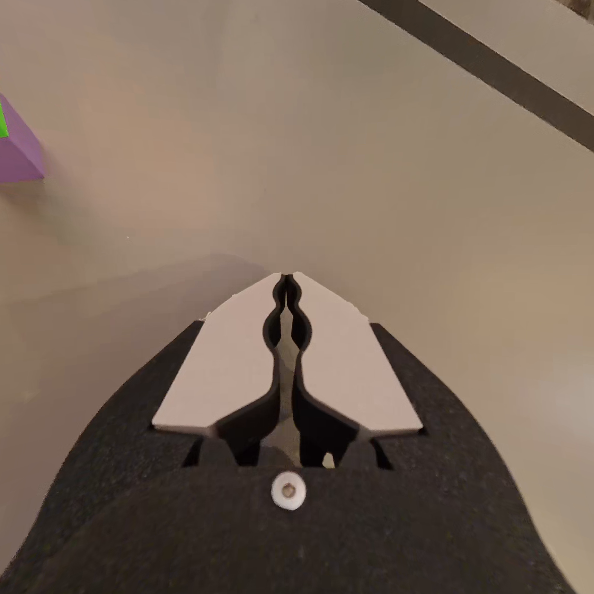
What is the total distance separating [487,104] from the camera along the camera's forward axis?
24.5 cm

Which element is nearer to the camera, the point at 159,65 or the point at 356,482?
the point at 356,482

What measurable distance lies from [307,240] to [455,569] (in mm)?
149

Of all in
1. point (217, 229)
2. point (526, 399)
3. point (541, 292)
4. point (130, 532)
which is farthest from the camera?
point (541, 292)

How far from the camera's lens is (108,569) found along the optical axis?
0.129 ft

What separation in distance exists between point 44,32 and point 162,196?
0.412 ft

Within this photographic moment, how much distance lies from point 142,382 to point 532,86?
0.390 m

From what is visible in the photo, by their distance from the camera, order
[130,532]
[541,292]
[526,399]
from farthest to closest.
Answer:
[541,292]
[526,399]
[130,532]

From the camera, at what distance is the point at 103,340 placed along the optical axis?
0.129 meters

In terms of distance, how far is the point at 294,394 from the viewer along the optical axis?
0.078 m

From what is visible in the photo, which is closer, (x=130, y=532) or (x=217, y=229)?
(x=130, y=532)

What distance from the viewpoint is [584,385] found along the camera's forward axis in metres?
0.193

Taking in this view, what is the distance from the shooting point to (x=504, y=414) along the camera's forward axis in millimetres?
173

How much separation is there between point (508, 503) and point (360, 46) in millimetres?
293

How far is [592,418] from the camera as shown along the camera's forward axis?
0.188 metres

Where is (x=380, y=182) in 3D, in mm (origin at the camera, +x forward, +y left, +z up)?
(196, -57, 79)

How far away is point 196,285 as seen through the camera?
14.7cm

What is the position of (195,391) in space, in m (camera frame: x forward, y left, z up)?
(0.070, 0.026, -0.024)

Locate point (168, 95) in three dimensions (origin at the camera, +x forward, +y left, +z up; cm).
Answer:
(17.1, 8.0, 12.6)

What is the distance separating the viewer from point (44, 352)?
0.400ft

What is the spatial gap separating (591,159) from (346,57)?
9.32 inches

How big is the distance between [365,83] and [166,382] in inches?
9.85

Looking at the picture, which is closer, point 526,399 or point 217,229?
point 217,229
